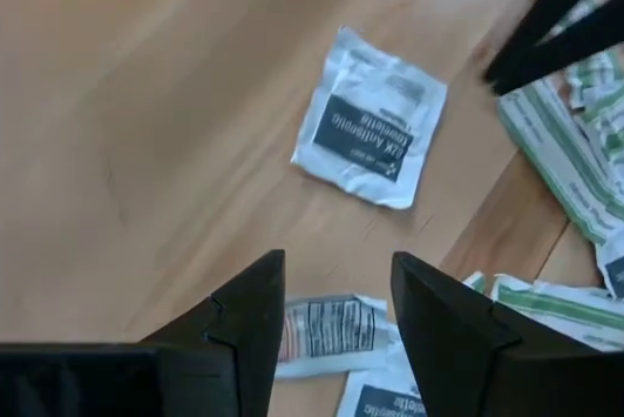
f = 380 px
tool tip to the green-and-white strip packet near [602, 206] (inches)	5.7
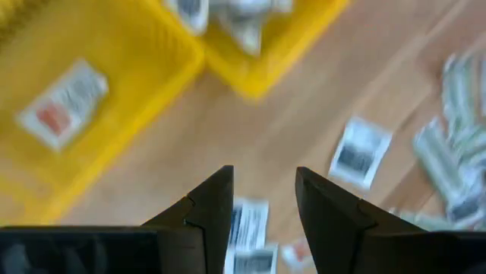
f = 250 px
tool tip to the yellow slotted plastic tray near [120, 33] (inches)	6.0
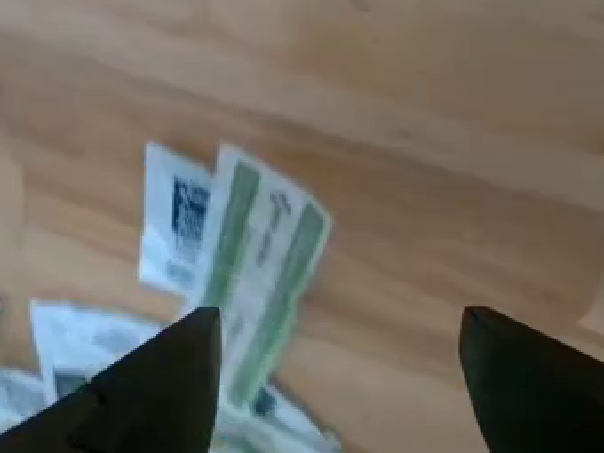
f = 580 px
tool tip to the green-and-white strip packet near [267, 231] (inches)	2.6
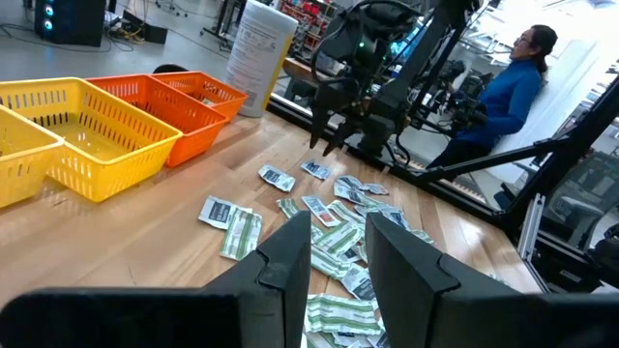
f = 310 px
tool tip to the yellow slotted plastic tray near [119, 141] (inches)	14.5
